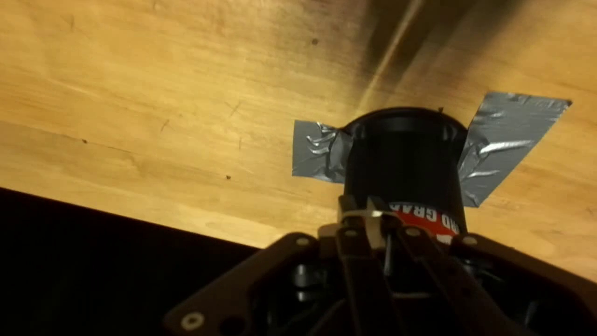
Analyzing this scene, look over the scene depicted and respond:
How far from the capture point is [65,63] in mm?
243

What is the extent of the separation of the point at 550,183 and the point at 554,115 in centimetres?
7.9

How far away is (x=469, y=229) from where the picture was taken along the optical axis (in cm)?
34.4

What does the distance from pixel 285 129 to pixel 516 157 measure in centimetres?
17.2

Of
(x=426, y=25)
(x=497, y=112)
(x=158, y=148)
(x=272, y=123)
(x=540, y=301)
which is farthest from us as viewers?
(x=158, y=148)

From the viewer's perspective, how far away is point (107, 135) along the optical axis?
31.0 centimetres

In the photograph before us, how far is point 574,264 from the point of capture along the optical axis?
1.208ft

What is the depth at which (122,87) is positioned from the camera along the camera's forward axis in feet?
0.830

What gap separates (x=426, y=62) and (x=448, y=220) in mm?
93

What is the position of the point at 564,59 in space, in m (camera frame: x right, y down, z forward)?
(0.143, -0.059, 0.185)

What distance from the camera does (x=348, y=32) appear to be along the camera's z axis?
191 millimetres

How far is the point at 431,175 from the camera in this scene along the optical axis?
21.3 cm

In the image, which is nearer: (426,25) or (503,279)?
(503,279)

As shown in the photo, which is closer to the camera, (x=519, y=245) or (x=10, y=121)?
(x=10, y=121)

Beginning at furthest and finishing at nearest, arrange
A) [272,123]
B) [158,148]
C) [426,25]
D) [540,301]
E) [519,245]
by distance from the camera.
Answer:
[519,245]
[158,148]
[272,123]
[426,25]
[540,301]

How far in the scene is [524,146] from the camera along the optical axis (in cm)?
24.1

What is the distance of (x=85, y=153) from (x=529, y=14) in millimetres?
377

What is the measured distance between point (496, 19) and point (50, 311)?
0.722 metres

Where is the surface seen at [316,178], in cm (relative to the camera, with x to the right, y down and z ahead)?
(1.5, 0.7, 31.1)

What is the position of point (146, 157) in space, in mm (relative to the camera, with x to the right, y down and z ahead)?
(-148, -12, 329)

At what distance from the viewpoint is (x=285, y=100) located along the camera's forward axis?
0.238 m

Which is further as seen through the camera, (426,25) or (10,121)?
(10,121)

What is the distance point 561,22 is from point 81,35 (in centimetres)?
27.4
